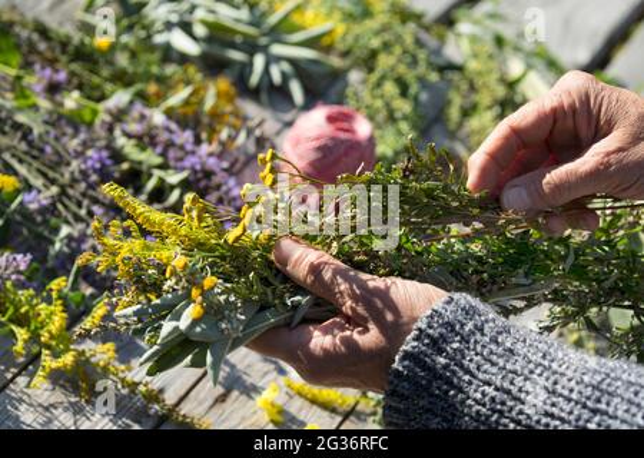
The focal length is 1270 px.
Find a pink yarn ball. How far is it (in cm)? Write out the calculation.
Pixel: (331, 142)
Opposite edges: (284, 143), (374, 140)
Apparent size = sqrt((374 - 284)^2 + (143 - 140)^2) = 90 px
True size: about 8.5 cm
Depth = focal length * true size / apparent size = 1270 * 8.5 / 90 = 119.9 cm
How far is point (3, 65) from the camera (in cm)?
137.1
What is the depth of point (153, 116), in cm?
133.8
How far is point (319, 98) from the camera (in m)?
1.48
